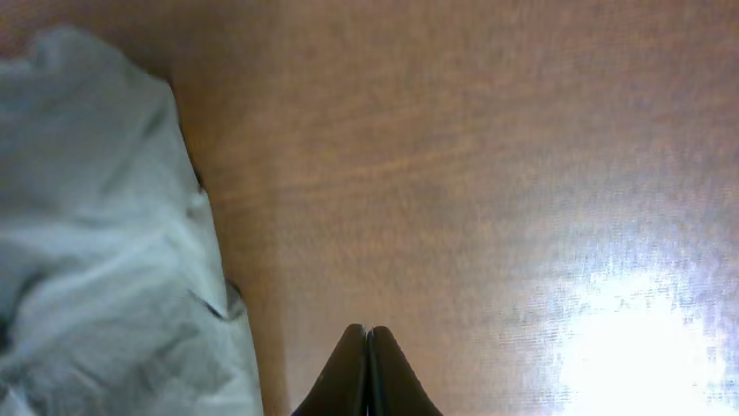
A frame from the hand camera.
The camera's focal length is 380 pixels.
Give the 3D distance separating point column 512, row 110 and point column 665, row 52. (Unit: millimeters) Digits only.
63

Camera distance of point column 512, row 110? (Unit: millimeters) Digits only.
168

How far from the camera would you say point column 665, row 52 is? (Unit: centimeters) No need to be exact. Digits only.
15

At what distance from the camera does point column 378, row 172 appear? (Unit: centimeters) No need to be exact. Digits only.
19

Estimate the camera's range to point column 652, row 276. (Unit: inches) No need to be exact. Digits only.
7

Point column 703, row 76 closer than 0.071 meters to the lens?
no

